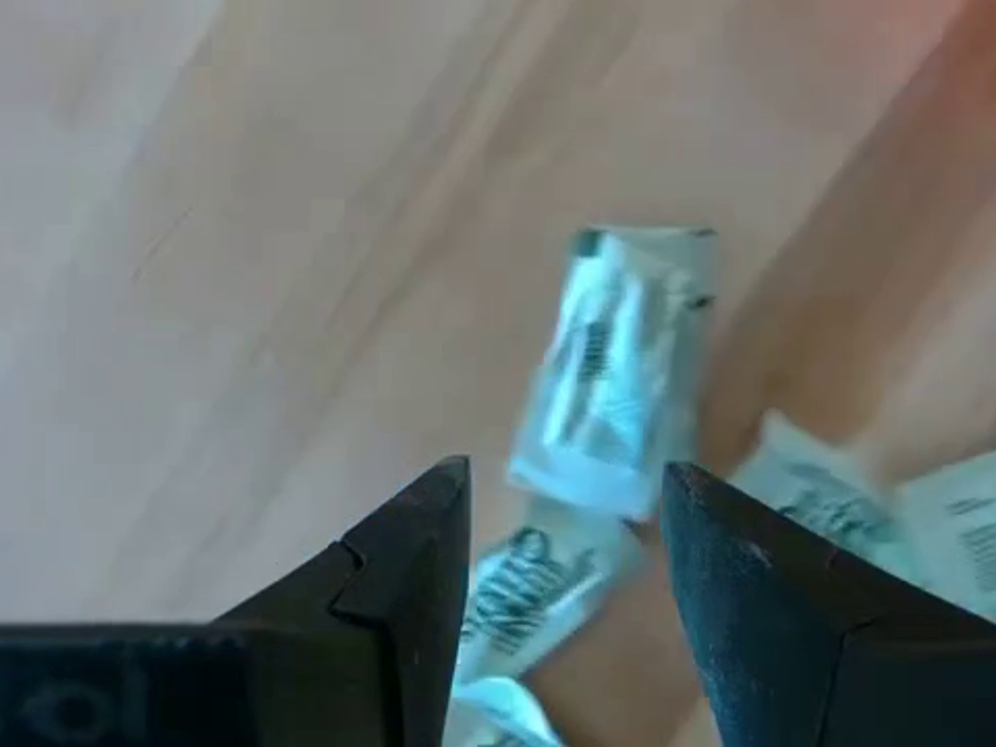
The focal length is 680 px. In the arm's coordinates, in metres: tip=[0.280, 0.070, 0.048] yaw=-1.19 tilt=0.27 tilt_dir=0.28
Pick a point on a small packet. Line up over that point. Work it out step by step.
Small packet: pixel (609, 416)
Going straight down, the gripper lands at: (554, 447)
Error right in the picture: about 0.012 m
Error up in the picture: about 0.007 m
Picture right, in the arm's axes = (cos(yaw), sin(yaw)) = (cos(-1.19), sin(-1.19)) = (0.372, -0.928)
Picture up, in the arm's axes = (-sin(yaw), cos(yaw)) = (0.928, 0.372)
Move = error right * picture right + error up * picture up = 0.012 * (0.372, -0.928) + 0.007 * (0.928, 0.372) = (0.011, -0.009) m
New position = tip + move = (0.280, 0.070) + (0.011, -0.009) = (0.291, 0.061) m
Length of the move = sqrt(0.011^2 + (-0.009)^2) = 0.014 m
Lined up before the move (within 0.02 m)? 0.014 < 0.02, so yes
